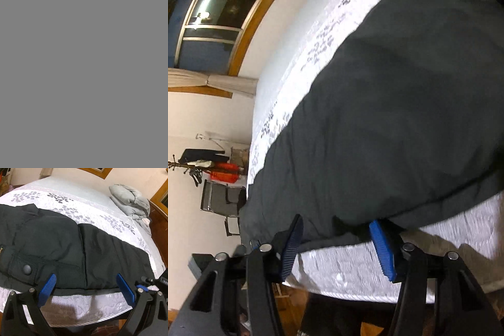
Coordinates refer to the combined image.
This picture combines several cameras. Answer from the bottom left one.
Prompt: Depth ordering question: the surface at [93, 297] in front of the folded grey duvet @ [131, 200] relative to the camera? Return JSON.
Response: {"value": true}

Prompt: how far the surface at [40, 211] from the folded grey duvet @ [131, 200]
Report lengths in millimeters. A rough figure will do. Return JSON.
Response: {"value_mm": 1123}

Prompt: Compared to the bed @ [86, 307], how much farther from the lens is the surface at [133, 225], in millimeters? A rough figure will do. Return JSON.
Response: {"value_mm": 559}

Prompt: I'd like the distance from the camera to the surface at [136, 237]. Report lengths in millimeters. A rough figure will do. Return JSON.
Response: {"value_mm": 550}

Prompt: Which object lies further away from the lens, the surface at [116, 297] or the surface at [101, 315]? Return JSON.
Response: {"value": "surface at [116, 297]"}

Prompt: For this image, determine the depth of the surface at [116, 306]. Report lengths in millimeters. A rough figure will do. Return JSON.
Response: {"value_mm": 183}

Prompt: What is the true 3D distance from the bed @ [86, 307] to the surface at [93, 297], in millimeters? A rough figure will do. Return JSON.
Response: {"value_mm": 32}

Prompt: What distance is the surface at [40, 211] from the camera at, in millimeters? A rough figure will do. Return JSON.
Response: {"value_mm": 205}

